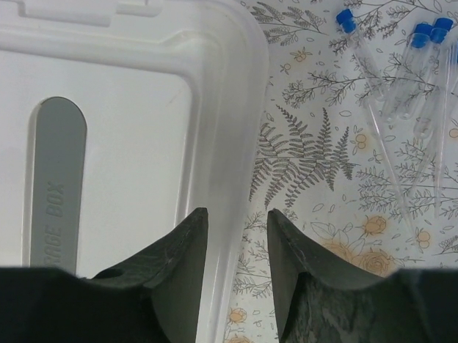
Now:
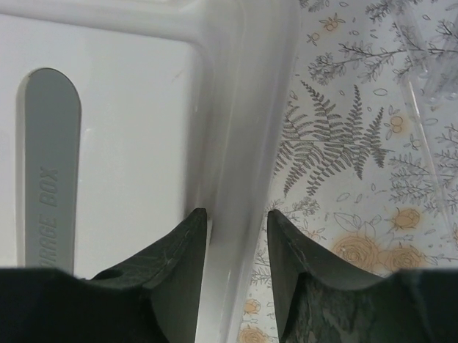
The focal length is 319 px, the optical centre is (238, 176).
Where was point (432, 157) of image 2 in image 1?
[393, 169]
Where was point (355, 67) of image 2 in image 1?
[322, 92]
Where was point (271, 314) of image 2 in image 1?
[257, 322]
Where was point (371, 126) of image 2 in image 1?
[339, 143]
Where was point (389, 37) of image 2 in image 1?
[350, 67]
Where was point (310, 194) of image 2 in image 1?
[288, 206]
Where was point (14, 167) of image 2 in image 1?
[24, 182]
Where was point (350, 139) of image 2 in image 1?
[321, 155]
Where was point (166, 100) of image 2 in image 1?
[161, 121]
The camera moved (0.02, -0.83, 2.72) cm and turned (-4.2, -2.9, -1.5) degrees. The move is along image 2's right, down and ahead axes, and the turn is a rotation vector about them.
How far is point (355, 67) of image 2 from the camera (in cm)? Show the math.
Match in image 1: (322, 92)
Lens distortion: small
Corrected for the turn = (322, 92) rotated by (4.2, 2.9, 1.5) degrees = (344, 68)
Parallax in x = 344 - 355 = -11 px
Pixels from centre = 344 - 238 = 106 px
Depth = (focal length * move right - pixels from centre * move ahead) / parallax = (319 * 0.02 - 106 * 2.72) / (-11) = (6.38 - 288.32) / (-11) = -281.94 / (-11) = 25.6 cm
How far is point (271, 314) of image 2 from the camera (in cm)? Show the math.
Match in image 1: (257, 322)
Lens distortion: small
Corrected for the turn = (257, 322) rotated by (4.2, 2.9, 1.5) degrees = (269, 296)
Parallax in y = 296 - 314 = -18 px
Pixels from centre = 296 - 176 = 120 px
Depth = (focal length * move down - pixels from centre * move ahead) / parallax = (319 * (-0.83) - 120 * 2.72) / (-18) = (-264.77 - 326.4) / (-18) = -591.17 / (-18) = 32.8 cm
